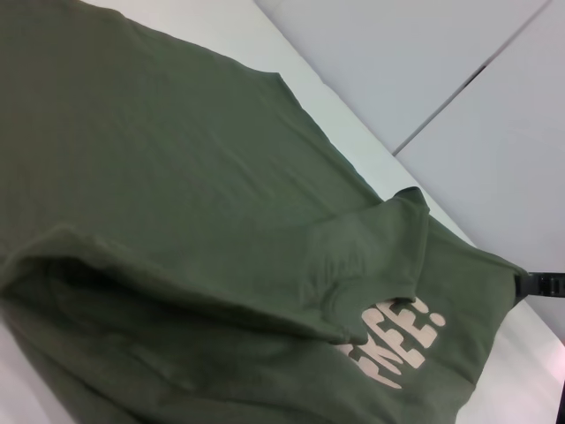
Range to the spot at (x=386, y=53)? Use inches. 37.2 in
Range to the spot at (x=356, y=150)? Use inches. 30.6 in
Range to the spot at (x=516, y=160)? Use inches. 32.9 in
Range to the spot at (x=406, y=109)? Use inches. 36.4 in
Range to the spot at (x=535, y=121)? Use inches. 32.3 in
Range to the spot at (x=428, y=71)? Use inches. 35.6 in
